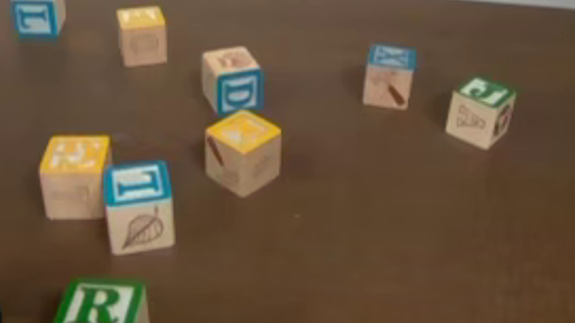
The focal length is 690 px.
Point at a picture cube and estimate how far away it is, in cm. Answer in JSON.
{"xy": [77, 155], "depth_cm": 34.4}
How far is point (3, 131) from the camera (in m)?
0.41
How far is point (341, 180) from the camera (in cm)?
39.1
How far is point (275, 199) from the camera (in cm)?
37.3
